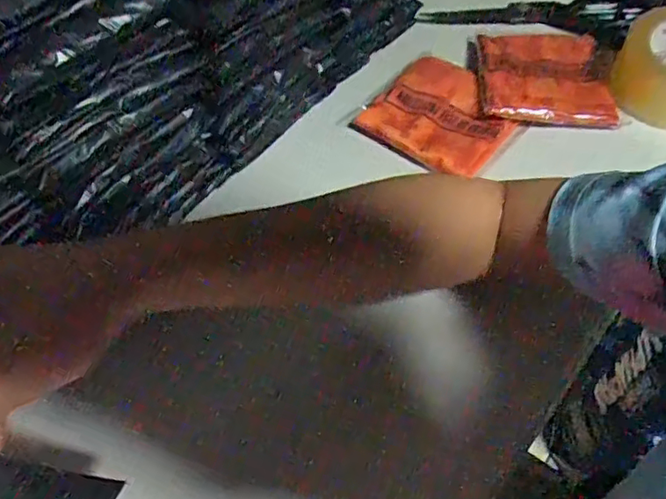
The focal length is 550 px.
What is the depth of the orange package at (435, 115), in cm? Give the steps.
Edges: (392, 80), (482, 169)
Actual span ≈ 11.8 cm
Span in the image = √((482 - 392)² + (169 - 80)²) = 127 px
Distance = focal length · actual span / span in the image = 550 · 11.8 / 127 = 51.1 cm
